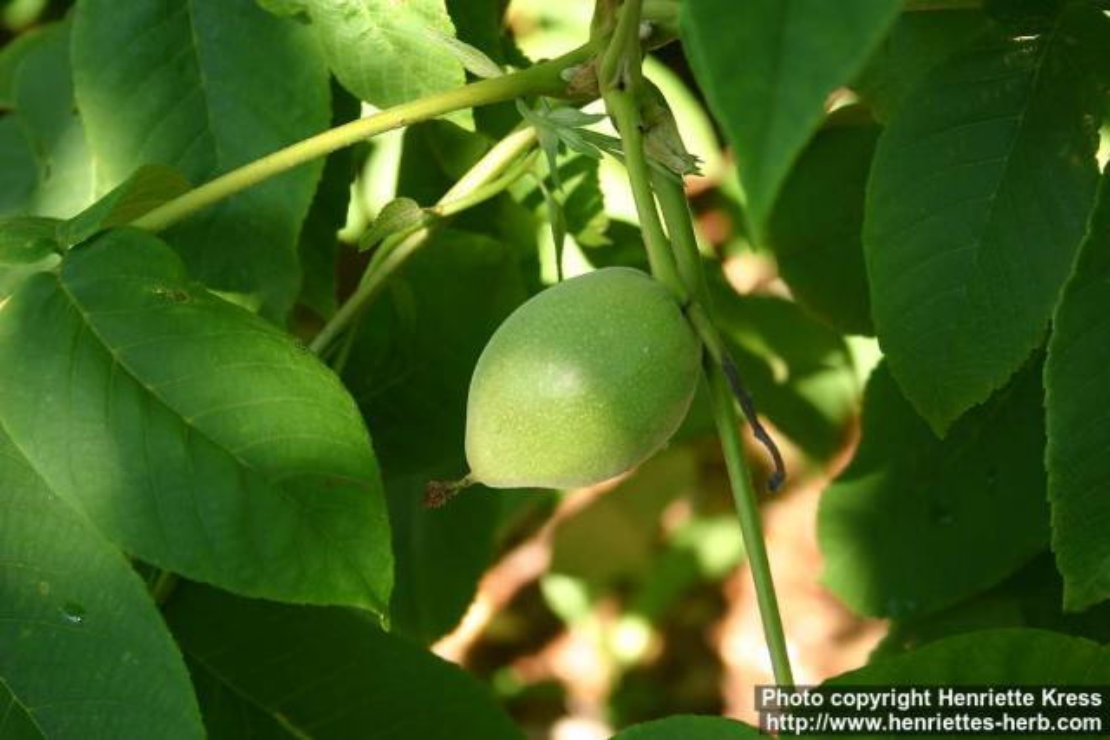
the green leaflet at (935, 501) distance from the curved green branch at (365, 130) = 7.1 inches
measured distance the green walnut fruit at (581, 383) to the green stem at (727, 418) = 1.0 inches
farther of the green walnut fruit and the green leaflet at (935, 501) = the green leaflet
